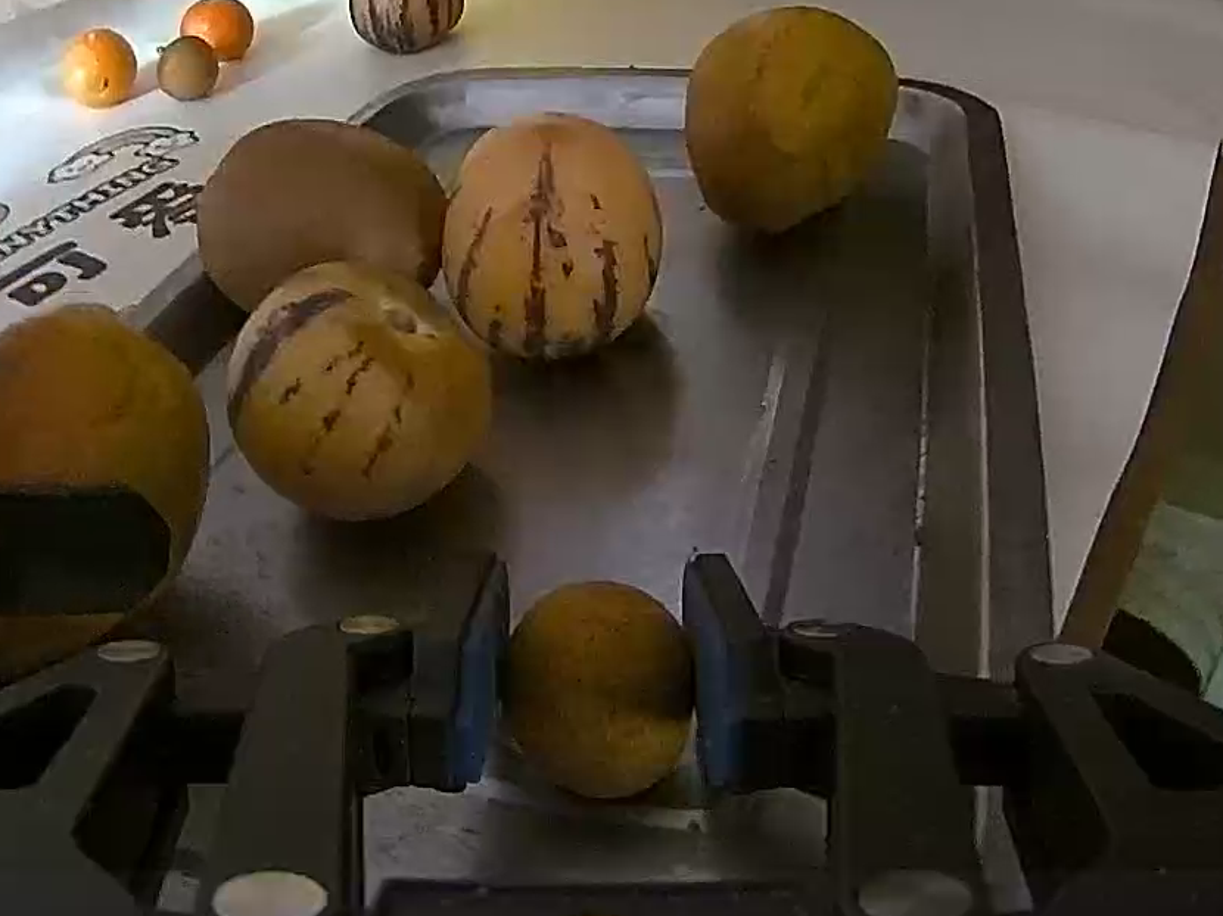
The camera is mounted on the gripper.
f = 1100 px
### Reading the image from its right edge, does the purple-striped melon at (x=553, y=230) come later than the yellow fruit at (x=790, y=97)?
Yes

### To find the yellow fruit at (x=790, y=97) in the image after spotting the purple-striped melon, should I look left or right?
Right

